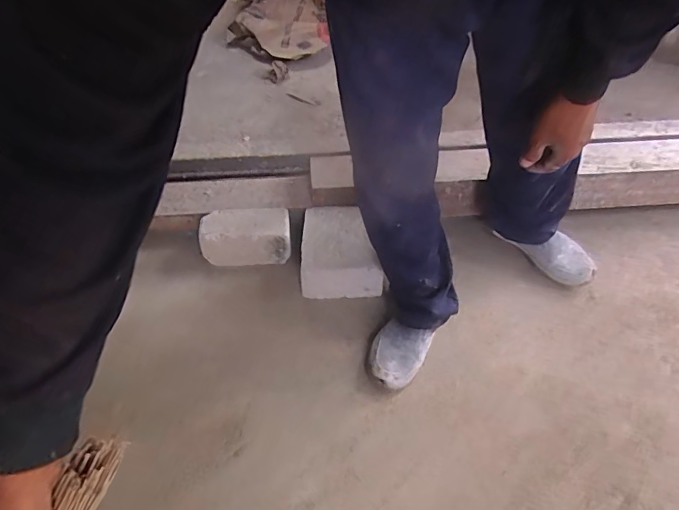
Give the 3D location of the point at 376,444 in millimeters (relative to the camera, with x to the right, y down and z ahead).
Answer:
(65, 331, 820)

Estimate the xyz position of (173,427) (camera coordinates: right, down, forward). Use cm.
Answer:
(-29.5, 30.6, 83.3)

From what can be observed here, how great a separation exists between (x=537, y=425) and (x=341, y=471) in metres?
0.361

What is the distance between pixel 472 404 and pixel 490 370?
0.265ft

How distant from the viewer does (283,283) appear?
3.502 ft

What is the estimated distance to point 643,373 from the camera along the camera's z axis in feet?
2.979

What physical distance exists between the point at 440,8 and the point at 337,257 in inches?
21.28

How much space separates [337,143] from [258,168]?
1.157 ft

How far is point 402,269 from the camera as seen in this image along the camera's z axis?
0.846 metres

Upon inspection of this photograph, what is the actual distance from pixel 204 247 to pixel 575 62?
794 mm

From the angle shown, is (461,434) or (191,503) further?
(461,434)

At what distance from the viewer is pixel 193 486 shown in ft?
2.543

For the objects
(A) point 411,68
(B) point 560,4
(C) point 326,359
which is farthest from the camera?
(C) point 326,359

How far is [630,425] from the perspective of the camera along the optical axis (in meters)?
0.837

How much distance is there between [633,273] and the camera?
107.7cm

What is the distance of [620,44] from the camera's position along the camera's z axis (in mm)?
477

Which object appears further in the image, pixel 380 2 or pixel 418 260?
pixel 418 260

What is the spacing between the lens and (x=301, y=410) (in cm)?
86.5

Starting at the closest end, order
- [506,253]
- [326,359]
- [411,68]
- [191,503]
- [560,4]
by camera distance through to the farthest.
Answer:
[560,4] → [411,68] → [191,503] → [326,359] → [506,253]

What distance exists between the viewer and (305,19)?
1.678 meters

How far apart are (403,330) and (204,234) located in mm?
478

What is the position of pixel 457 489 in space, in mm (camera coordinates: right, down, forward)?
(194, 386, 772)
